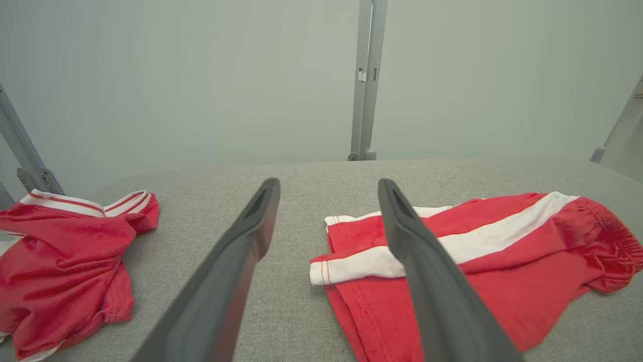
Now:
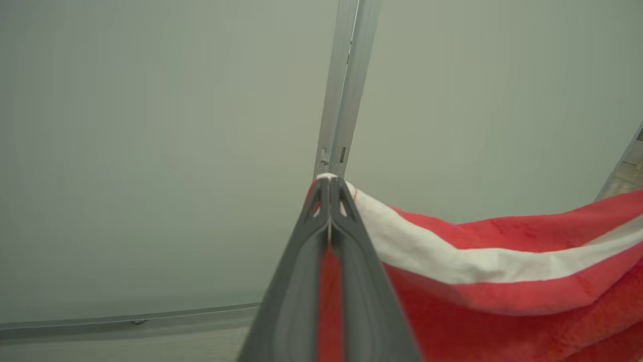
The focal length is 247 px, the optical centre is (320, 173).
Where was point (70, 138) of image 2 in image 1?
[204, 68]
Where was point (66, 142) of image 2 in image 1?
[202, 71]
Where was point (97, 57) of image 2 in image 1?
[215, 13]
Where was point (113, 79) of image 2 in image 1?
[225, 26]
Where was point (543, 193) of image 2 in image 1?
[561, 84]
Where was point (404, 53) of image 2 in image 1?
out of view
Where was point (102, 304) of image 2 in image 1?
hidden
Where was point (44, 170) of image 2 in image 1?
[191, 91]
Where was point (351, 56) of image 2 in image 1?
out of view
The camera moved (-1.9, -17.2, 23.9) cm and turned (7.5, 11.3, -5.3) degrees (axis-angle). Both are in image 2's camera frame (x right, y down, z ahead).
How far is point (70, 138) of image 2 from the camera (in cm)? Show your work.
In image 1: (204, 68)
Lens distortion: too large to triangulate
Estimated depth ≈ 36.5 cm
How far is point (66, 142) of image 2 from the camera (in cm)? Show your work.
In image 1: (202, 71)
Lens distortion: too large to triangulate
Estimated depth ≈ 36.7 cm
